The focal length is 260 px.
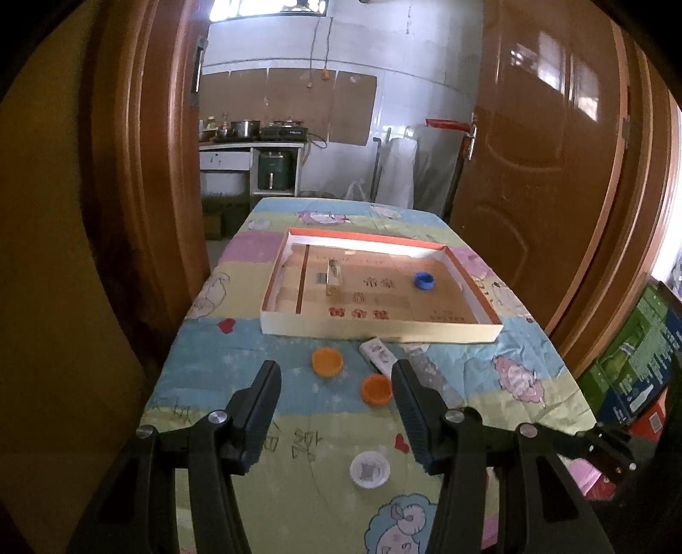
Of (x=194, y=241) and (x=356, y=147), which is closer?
(x=194, y=241)

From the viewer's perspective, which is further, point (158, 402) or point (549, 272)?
point (549, 272)

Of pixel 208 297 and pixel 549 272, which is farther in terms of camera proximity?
pixel 549 272

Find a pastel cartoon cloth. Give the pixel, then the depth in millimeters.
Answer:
(503, 383), 252 millimeters

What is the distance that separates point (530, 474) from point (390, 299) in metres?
0.316

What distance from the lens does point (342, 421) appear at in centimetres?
21.1

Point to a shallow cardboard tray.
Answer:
(379, 330)

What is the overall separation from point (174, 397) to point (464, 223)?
4.065 feet

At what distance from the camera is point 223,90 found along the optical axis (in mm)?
1516

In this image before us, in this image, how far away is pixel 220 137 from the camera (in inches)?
55.49

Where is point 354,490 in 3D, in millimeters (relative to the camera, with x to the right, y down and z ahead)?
(12, 147, 160)

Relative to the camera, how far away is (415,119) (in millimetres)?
1810

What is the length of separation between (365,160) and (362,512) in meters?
2.311

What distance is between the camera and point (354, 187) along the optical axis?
4.684 ft

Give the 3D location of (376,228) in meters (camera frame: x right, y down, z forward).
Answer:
(0.087, -0.158, 0.576)

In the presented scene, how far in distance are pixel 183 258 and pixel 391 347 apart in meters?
0.276

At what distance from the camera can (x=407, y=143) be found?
1318 millimetres

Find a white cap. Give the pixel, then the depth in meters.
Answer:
(369, 468), 0.173 meters

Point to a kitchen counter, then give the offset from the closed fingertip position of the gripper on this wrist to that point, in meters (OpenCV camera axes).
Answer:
[252,149], offset (-0.569, -1.019, 1.333)

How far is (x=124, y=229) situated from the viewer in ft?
0.609

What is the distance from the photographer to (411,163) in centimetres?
139.0

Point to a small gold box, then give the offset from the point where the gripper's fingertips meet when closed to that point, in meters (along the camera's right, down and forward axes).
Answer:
(333, 277), offset (-0.005, -0.062, 0.220)

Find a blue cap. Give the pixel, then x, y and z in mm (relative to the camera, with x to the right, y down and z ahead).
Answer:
(425, 281), at (136, -27, 393)
